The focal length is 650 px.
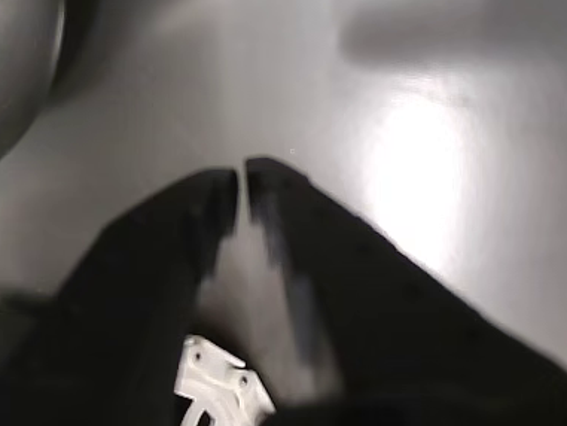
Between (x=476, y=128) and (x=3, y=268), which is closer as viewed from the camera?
(x=476, y=128)

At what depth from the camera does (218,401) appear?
0.228 m

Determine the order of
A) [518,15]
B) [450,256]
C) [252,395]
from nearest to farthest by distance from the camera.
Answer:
1. [518,15]
2. [450,256]
3. [252,395]

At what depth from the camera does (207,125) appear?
0.570 feet

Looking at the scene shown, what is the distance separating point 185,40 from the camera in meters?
0.160

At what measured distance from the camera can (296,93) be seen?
0.151 meters

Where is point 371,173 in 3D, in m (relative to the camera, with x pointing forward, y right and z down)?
(0.154, 0.021, -0.009)

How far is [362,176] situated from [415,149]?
0.018 m

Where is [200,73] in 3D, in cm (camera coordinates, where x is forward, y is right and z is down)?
(16.4, -2.2, -3.6)

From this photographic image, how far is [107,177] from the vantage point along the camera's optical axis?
21.1cm

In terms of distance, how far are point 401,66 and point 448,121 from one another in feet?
0.051

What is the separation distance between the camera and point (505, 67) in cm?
12.0

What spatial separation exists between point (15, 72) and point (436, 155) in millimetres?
103

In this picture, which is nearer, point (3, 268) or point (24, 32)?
point (24, 32)

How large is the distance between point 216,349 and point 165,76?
9.8 centimetres

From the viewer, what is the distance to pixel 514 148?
0.129 metres

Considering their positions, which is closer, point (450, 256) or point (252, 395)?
point (450, 256)

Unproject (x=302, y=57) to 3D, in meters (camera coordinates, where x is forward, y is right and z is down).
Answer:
(0.145, 0.004, -0.036)

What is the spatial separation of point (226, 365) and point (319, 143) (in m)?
0.103

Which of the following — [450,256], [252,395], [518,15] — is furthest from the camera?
[252,395]

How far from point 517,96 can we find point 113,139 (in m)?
0.126

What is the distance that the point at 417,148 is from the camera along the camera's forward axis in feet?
0.468

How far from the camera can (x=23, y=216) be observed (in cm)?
26.2
